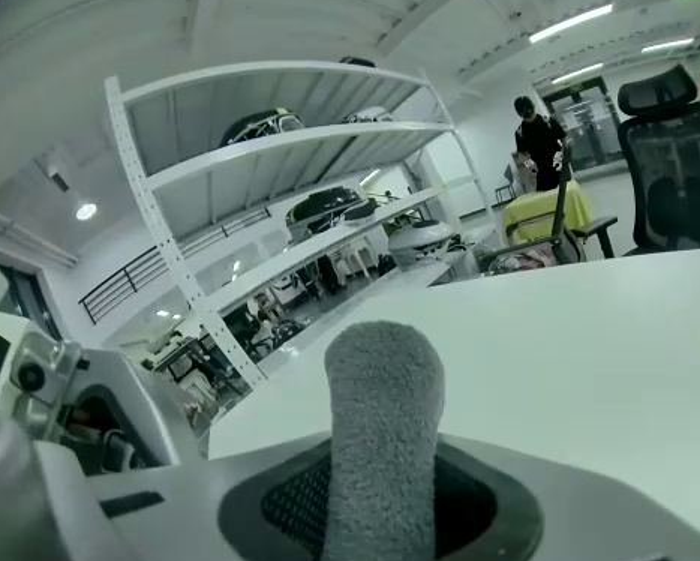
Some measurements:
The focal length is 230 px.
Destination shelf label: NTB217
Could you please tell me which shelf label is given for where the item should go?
The item should go to the shelf labelled NTB217.

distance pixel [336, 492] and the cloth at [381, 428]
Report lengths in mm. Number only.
27

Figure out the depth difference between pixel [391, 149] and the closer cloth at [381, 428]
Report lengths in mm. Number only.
1498

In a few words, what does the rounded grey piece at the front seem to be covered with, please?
Fuzzy, towel-like fabric

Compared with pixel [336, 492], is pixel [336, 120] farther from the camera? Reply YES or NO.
YES

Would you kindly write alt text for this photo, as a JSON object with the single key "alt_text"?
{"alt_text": "Tilted wide-angle view of a bright workspace with a white table, metal shelves, a black office chair and a person in dark clothes in the background"}

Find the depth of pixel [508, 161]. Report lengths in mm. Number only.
4076

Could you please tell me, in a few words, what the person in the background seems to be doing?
Standing, possibly working with their hands

